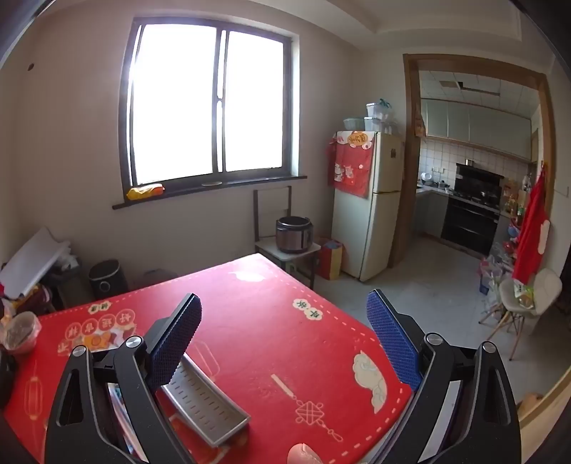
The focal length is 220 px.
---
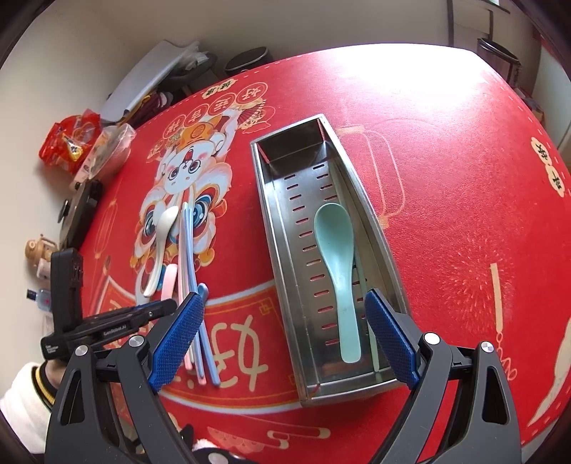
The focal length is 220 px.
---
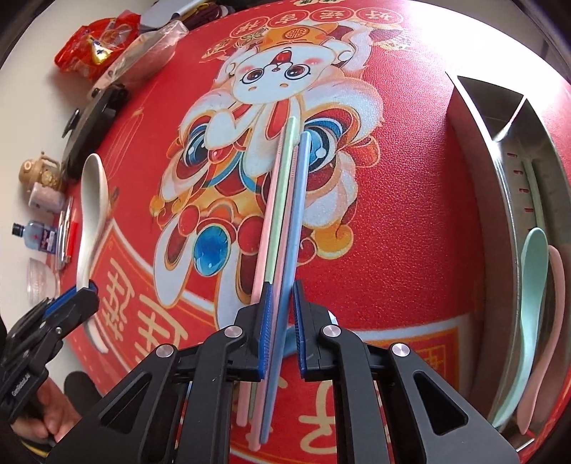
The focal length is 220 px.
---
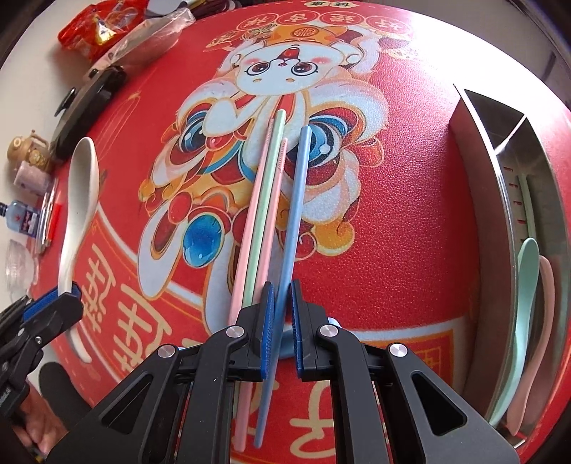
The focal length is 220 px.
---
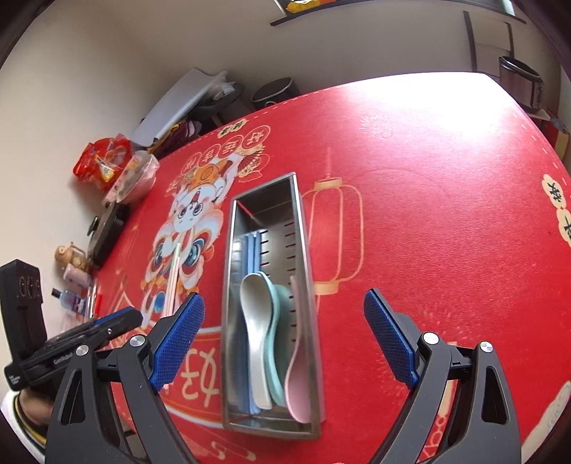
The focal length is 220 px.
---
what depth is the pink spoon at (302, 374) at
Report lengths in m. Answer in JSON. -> {"value_m": 0.17}
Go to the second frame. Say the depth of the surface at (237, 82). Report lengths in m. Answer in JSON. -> {"value_m": 0.43}
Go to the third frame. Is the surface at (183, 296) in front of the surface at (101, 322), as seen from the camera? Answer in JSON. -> {"value": true}
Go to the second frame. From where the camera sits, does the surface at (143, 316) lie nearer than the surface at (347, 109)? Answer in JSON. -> {"value": true}
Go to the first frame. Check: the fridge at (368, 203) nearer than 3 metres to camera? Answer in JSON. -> {"value": true}
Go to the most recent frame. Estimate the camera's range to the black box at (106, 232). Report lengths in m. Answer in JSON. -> {"value_m": 0.56}
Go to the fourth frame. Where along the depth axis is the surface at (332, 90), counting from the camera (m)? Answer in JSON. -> {"value_m": 0.16}
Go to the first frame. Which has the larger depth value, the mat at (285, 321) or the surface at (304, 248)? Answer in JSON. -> {"value": "surface at (304, 248)"}
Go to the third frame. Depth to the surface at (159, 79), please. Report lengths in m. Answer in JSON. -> {"value_m": 0.30}
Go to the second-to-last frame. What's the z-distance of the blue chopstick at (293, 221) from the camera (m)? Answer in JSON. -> {"value_m": 0.13}
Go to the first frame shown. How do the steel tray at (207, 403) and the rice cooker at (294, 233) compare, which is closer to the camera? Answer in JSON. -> {"value": "steel tray"}
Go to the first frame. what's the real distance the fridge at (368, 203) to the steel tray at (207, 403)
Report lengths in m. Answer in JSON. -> {"value_m": 1.76}
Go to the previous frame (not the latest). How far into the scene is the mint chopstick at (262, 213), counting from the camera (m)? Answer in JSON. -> {"value_m": 0.14}
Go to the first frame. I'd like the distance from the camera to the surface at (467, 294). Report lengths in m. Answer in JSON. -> {"value_m": 1.62}
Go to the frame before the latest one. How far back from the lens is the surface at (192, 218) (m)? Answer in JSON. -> {"value_m": 0.16}
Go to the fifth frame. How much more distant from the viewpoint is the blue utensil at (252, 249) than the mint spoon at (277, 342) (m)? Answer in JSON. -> {"value_m": 0.07}
